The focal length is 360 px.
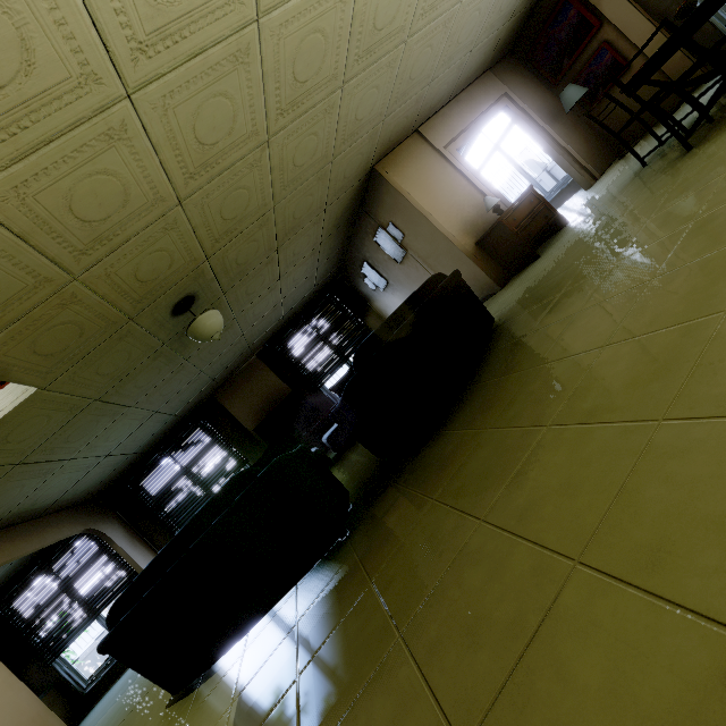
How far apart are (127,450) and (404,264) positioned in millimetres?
6245

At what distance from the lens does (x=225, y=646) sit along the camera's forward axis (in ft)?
8.29

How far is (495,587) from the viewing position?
111 cm

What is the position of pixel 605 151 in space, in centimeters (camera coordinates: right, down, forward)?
(446, -390, 668)

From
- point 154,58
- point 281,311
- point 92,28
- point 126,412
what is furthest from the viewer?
point 281,311

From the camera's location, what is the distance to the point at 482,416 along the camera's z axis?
225cm

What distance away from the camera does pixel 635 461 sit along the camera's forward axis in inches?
41.1

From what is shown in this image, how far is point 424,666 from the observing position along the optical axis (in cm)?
109

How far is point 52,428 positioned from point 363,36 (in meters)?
5.16

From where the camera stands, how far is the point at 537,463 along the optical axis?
1.42 metres

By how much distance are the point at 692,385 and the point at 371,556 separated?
165 centimetres

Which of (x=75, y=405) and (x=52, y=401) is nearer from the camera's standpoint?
(x=52, y=401)

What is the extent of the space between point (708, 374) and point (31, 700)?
6.01 m

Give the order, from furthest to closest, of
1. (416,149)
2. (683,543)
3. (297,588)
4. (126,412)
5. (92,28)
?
(416,149) → (126,412) → (297,588) → (92,28) → (683,543)

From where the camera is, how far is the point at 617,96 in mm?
6145

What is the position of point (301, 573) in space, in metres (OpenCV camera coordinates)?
(-0.42, 1.42, 2.45)

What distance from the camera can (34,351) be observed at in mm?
3002

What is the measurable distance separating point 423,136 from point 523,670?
22.3 ft

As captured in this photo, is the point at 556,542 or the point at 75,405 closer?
the point at 556,542

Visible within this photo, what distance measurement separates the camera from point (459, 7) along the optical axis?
421 cm

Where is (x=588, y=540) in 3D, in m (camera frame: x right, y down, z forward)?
(0.60, 0.47, 0.97)

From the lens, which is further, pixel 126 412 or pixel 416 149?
pixel 416 149

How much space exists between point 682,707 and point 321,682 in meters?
1.32
